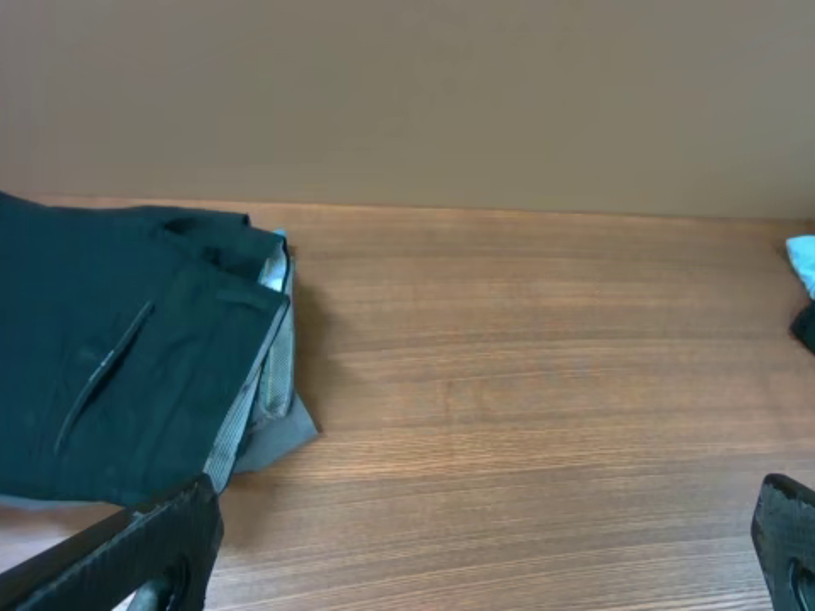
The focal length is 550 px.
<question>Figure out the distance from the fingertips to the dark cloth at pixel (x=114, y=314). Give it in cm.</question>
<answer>43.0</answer>
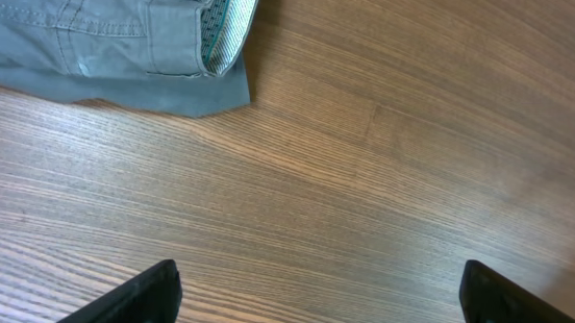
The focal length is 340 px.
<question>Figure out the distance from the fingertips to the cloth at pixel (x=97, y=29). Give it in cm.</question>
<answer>24.1</answer>
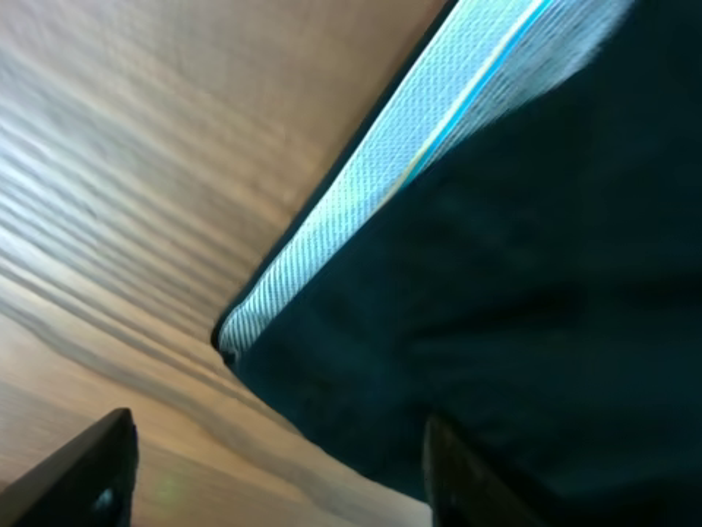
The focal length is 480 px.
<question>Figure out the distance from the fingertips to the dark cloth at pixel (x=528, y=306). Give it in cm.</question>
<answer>12.2</answer>
